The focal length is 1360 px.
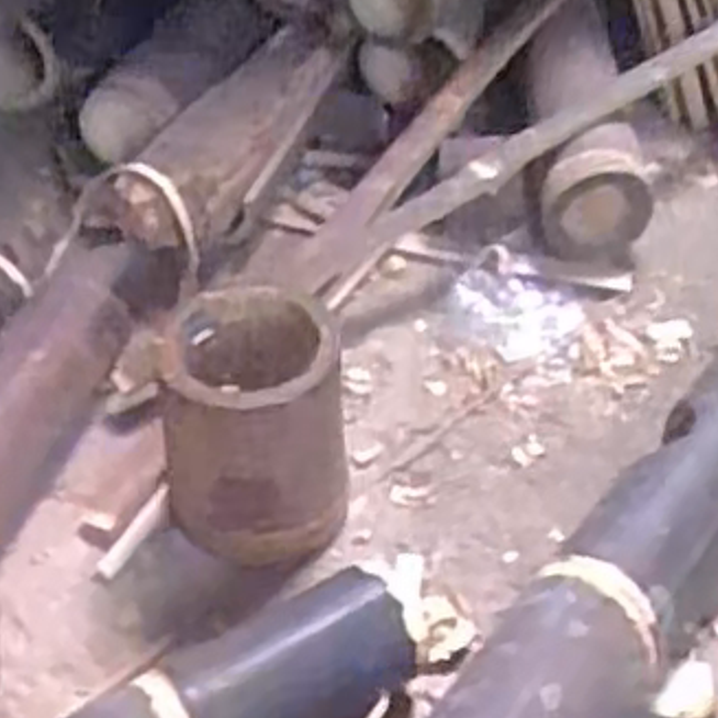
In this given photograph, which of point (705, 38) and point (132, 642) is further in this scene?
point (705, 38)

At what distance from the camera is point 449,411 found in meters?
0.77

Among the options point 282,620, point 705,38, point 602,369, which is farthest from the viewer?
point 705,38

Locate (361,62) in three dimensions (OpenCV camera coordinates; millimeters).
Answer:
(2, -194, 892)

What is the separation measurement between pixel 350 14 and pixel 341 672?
475 mm

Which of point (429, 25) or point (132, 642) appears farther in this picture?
point (429, 25)

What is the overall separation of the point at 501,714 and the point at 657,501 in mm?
135

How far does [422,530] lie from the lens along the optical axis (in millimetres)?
720

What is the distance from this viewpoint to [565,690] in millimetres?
564

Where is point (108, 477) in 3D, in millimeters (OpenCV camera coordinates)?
(-127, 61, 717)

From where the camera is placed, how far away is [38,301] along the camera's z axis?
75.0cm

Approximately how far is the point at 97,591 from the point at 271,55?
0.43m

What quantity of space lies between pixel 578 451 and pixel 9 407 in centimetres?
30.1

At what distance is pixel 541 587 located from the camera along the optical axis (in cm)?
60.4

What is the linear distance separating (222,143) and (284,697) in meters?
0.37

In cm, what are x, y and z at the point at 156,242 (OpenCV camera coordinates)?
(-11.8, -6.9, 82.2)

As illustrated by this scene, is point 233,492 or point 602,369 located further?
point 602,369

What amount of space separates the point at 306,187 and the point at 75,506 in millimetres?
280

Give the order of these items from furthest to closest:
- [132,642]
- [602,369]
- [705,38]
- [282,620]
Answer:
1. [705,38]
2. [602,369]
3. [132,642]
4. [282,620]

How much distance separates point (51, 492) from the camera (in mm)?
715

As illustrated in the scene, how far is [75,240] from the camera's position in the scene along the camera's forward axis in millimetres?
864

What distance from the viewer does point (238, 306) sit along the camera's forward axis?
0.67 m

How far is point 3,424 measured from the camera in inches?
27.43
